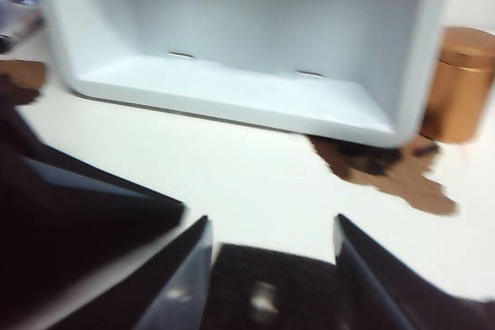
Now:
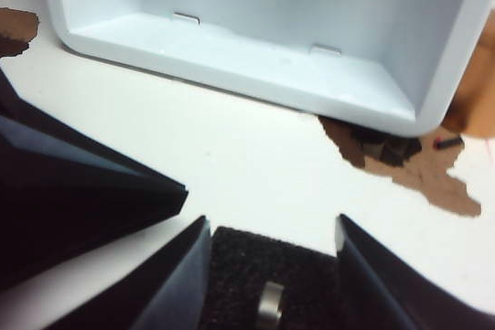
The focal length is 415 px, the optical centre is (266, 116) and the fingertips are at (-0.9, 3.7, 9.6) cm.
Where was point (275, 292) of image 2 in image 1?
[269, 291]
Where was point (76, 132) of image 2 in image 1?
[94, 167]
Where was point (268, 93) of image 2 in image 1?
[261, 119]
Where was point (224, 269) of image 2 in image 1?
[227, 278]
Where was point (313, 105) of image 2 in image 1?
[302, 126]
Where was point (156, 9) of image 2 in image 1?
[153, 51]
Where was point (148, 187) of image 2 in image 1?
[155, 207]
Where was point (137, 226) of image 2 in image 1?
[147, 238]
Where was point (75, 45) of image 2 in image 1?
[83, 89]
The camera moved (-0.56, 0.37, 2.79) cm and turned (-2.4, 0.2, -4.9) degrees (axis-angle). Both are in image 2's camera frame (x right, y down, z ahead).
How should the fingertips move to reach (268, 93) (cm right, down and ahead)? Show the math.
Same point in image 1: (261, 119)
Lens distortion: small
Corrected for the turn = (261, 119) rotated by (2.4, -0.2, 4.9) degrees = (260, 101)
Shift in x = 260 − 268 = -8 px, too small to triangulate
Estimated depth ≈ 25.6 cm
Right of the camera = (x − centre x) × depth ÷ focal length = (268 − 266) × 25.6 ÷ 415 = 0.1 cm
Down from the camera = (y − centre y) × depth ÷ focal length = (93 − 116) × 25.6 ÷ 415 = -1.4 cm
From the fingertips = (right, down, depth) − fingertips = (0.1, -1.4, 25.6) − (-0.9, 3.7, 9.6) = (1.0, -5.1, 16.0) cm
Between the fingers? no
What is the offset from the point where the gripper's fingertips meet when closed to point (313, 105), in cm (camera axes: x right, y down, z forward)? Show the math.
Same point in image 1: (302, 126)
Lens distortion: small
Corrected for the turn = (302, 126) rotated by (2.4, -0.2, 4.9) degrees = (300, 112)
Shift in x = 300 − 313 = -13 px
Pixels from centre = 300 − 266 = 34 px
Depth = (focal length × move right − pixels from centre × move ahead) ÷ shift = (415 × (-0.56) − 34 × 2.79) ÷ (-13) = (-232.4 − 94.86) ÷ (-13) = -327.26 ÷ (-13) = 25.2 cm
Right of the camera = (x − centre x) × depth ÷ focal length = (313 − 266) × 25.2 ÷ 415 = 2.9 cm
Down from the camera = (y − centre y) × depth ÷ focal length = (105 − 116) × 25.2 ÷ 415 = -0.7 cm
From the fingertips = (right, down, depth) − fingertips = (2.9, -0.7, 25.2) − (-0.9, 3.7, 9.6) = (3.8, -4.4, 15.6) cm
Between the fingers? no
